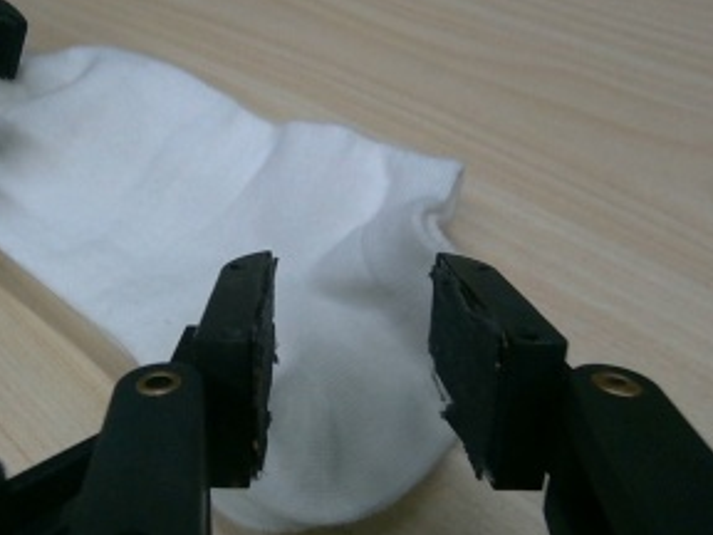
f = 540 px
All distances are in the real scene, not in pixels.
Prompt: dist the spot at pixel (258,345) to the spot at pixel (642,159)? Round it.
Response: Straight line: 14 cm.

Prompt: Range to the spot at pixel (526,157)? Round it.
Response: Estimated at 16 cm.

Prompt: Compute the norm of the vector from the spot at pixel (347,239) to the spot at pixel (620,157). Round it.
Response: Approximately 9 cm.

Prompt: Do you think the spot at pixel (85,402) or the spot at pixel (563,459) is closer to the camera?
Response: It looks like the spot at pixel (563,459) is nearer.

